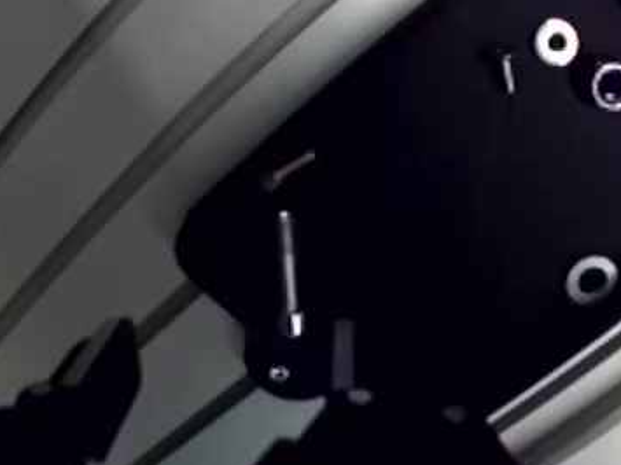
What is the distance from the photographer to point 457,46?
0.23 meters

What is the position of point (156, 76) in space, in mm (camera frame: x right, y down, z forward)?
(-58, -59, 243)

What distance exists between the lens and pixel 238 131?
252 millimetres

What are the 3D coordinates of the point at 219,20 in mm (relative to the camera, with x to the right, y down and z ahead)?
(-33, -77, 234)

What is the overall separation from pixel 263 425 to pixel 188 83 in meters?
0.16

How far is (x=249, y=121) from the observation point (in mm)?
250

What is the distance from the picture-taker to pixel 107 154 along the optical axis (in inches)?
10.04

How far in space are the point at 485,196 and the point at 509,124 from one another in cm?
3.0

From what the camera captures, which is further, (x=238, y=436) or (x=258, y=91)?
(x=238, y=436)

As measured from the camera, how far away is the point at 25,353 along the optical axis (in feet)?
0.97

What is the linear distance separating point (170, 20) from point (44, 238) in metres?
0.11

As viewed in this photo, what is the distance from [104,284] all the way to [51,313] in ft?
0.11

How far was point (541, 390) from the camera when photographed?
299mm

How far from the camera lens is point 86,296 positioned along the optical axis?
28.2 centimetres

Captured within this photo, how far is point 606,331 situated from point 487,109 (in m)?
0.11

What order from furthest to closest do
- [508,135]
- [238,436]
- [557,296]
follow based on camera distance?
[238,436] → [557,296] → [508,135]

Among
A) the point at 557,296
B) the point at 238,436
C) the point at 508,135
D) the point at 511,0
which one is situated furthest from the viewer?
the point at 238,436

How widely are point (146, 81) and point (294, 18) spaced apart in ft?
0.20

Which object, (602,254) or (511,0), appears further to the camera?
(602,254)

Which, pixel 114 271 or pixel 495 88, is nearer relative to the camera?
pixel 495 88

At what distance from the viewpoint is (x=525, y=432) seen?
30.8 cm

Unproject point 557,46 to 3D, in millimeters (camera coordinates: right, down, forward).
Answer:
(90, -70, 229)

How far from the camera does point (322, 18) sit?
0.23 m
